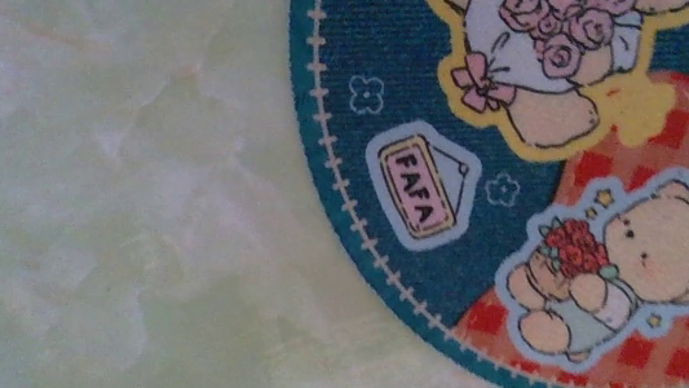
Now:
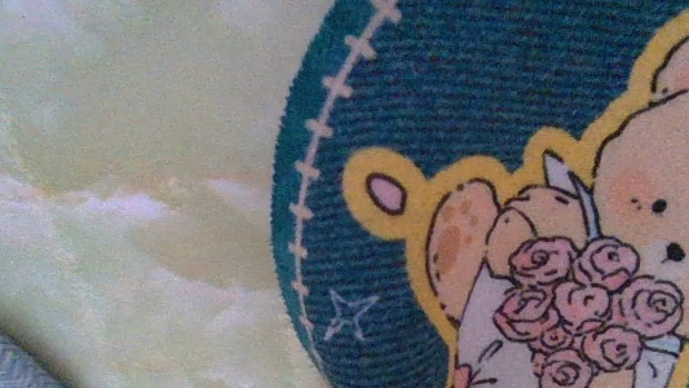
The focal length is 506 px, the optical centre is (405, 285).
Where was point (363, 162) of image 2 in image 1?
out of view
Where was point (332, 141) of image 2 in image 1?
out of view
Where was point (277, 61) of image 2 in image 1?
out of view
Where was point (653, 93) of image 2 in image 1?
out of view
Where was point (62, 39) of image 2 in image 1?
out of view
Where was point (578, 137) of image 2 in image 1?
out of view
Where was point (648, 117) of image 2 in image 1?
out of view
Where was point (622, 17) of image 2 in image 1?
out of view
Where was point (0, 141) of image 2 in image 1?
out of view
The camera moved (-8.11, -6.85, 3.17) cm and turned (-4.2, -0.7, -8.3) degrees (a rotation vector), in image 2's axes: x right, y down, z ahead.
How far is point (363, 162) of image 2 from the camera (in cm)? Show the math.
Match in image 1: out of view, so can't triangulate
Estimated depth ≈ 6.8 cm
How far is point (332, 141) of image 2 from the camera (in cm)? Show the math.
Match in image 1: out of view, so can't triangulate
Estimated depth ≈ 6.7 cm
